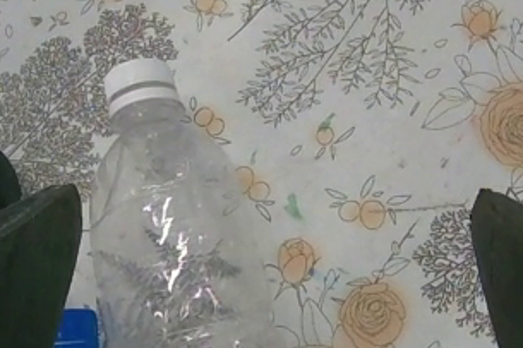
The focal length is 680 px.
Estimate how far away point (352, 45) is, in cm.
31.9
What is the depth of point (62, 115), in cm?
33.1
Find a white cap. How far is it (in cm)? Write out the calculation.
Position in the image: (138, 79)
Opposite edges: (104, 91), (171, 75)
Apparent span = sqrt((171 - 104)**2 + (91 - 75)**2) = 69 px
Physical span ~ 2.9 cm
Distance from the camera = focal length * physical span / apparent span = 680 * 2.9 / 69 = 28.6 cm
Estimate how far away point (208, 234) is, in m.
0.300
